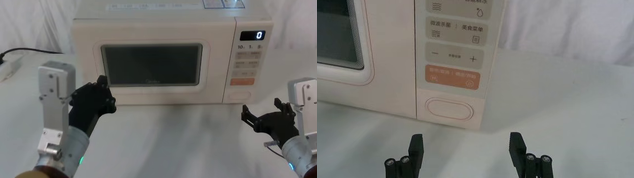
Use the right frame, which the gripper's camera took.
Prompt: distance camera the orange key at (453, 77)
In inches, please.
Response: 9.3 in

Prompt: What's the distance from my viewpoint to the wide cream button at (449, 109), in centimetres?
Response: 26.1 cm

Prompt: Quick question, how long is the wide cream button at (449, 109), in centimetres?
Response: 5.7 cm

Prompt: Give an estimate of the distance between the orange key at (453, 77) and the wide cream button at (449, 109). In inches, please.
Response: 1.9 in

